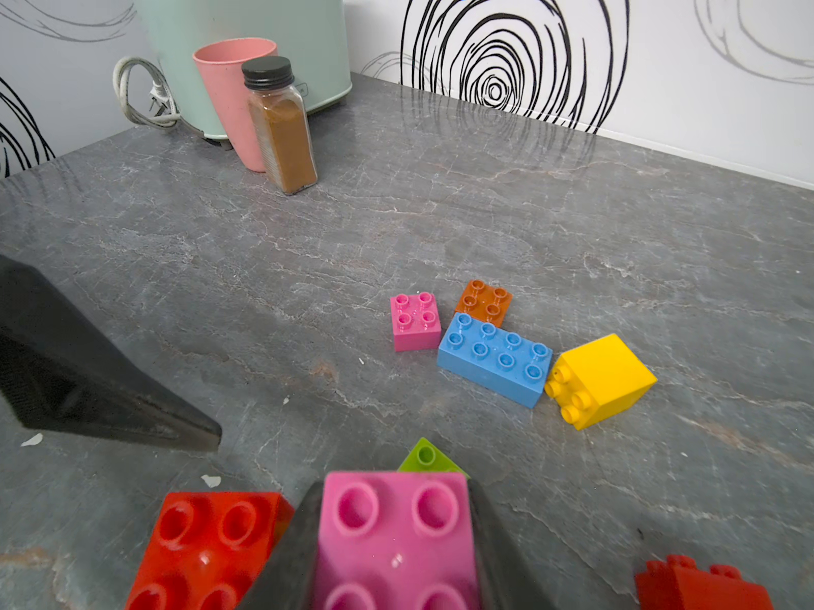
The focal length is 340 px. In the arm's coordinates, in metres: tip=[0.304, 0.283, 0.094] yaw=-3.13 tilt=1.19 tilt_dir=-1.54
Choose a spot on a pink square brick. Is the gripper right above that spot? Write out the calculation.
Pink square brick: at (396, 522)
Spot straight below the gripper: (395, 498)
Error right in the image ~ 0.001 m
Error up in the image ~ -0.011 m
Image right, in the arm's axes = (cos(yaw), sin(yaw)) = (cos(-3.13), sin(-3.13)) = (-1.000, -0.012)
Image up, in the arm's axes = (-sin(yaw), cos(yaw)) = (0.012, -1.000)
Move = error right * image right + error up * image up = 0.001 * (-1.000, -0.012) + (-0.011) * (0.012, -1.000) = (-0.001, 0.011) m
Goal = tip + move = (0.304, 0.283) + (-0.001, 0.011) = (0.303, 0.294) m
Distance to move = sqrt((-0.001)**2 + 0.011**2) = 0.011 m
Lined up (within 0.02 m)? 0.011 < 0.02, so yes
